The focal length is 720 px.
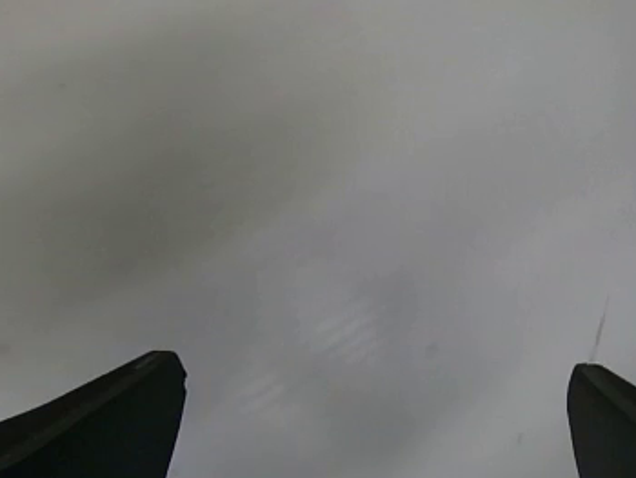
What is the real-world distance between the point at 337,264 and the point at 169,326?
0.058m

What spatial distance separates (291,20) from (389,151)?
2.06 inches

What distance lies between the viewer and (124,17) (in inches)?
8.11

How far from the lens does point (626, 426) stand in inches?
4.09

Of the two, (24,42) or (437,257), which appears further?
(437,257)

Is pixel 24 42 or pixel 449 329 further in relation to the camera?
pixel 449 329

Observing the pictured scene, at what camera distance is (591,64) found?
28.4cm

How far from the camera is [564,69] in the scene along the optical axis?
27.8cm

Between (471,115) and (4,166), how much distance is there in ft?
0.502

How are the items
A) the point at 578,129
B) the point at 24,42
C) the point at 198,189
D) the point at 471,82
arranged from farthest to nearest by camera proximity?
1. the point at 578,129
2. the point at 471,82
3. the point at 198,189
4. the point at 24,42

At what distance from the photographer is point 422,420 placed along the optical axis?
0.257 meters

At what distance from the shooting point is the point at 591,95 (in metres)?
0.286

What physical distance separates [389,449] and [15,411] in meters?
0.123

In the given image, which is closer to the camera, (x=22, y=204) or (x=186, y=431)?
(x=22, y=204)

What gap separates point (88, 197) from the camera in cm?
20.4

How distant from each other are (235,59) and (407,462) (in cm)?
15.1

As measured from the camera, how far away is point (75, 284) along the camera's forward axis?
20.3 cm

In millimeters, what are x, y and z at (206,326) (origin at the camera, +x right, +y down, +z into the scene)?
(-33, 27, 220)

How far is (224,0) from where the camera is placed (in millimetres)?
218

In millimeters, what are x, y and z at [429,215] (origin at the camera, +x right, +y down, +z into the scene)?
(40, -8, 254)

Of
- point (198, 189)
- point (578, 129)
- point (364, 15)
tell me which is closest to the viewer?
point (198, 189)

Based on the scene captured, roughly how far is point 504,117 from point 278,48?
0.091 meters

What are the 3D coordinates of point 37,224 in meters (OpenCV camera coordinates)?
(-0.074, -0.003, 0.199)
